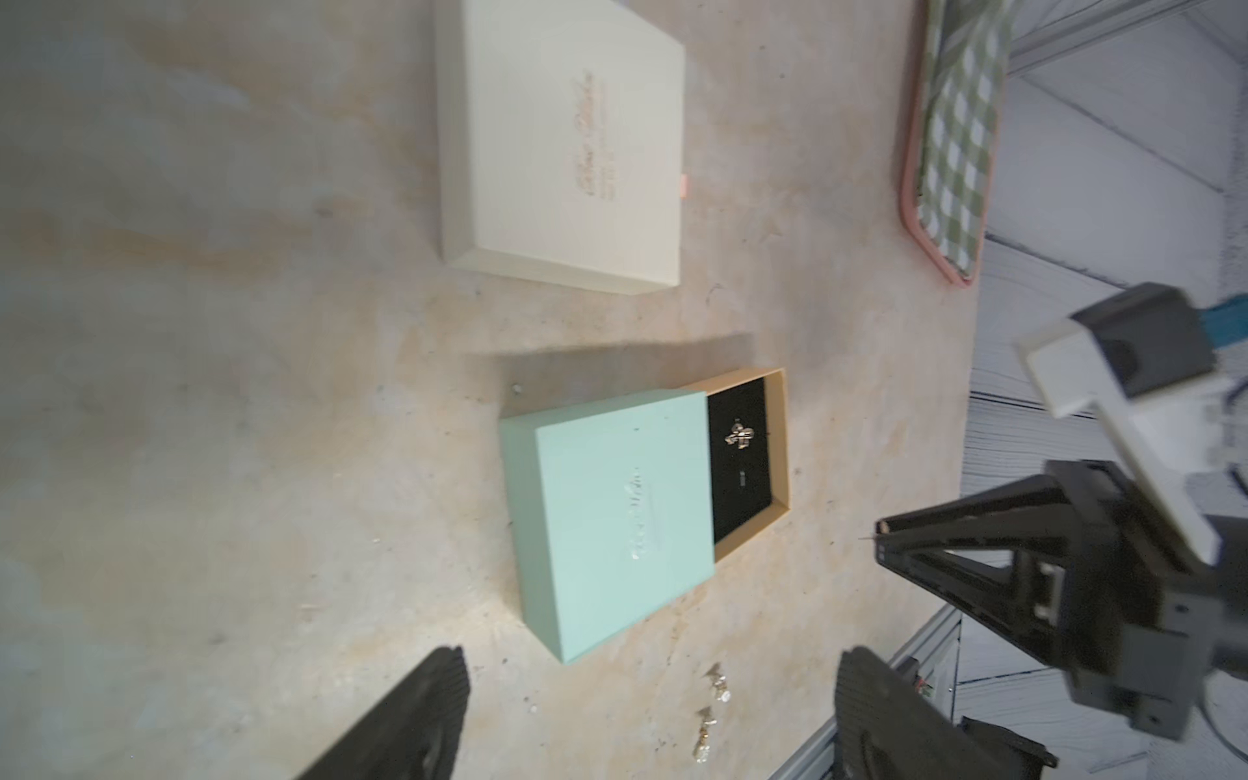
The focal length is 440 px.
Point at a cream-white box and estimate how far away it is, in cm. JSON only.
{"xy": [561, 77], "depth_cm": 15.2}
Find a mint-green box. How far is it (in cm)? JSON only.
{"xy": [608, 464], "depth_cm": 17.7}
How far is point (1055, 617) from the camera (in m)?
0.174
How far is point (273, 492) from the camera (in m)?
0.138
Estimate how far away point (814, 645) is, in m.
0.384
